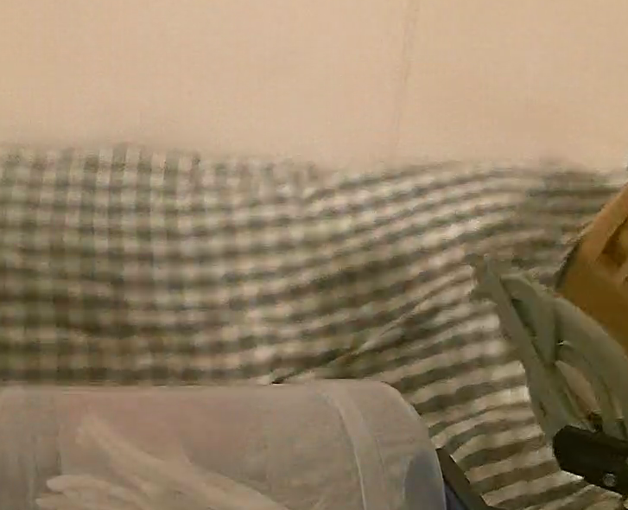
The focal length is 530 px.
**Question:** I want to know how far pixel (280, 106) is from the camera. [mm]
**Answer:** Looks like 412 mm.

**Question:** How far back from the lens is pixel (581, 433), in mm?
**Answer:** The camera is 195 mm from pixel (581, 433).

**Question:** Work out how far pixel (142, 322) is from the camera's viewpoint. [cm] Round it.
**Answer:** Its depth is about 32 cm.

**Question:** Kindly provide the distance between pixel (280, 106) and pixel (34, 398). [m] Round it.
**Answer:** Roughly 0.36 m.

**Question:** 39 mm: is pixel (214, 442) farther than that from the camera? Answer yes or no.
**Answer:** yes

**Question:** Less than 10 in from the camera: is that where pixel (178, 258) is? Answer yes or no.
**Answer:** no

